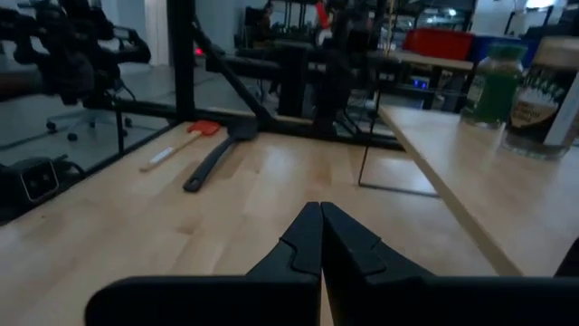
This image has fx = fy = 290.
> Given the spot at pixel (81, 309) and the spot at pixel (305, 126), return the one farther from the camera.
The spot at pixel (305, 126).
> In this picture, how far from the camera is the spot at pixel (238, 253)? Round it.
~34 cm.
> What is the distance between the spot at pixel (403, 251) and the spot at pixel (280, 158), measured point to point? Round it.
~32 cm.
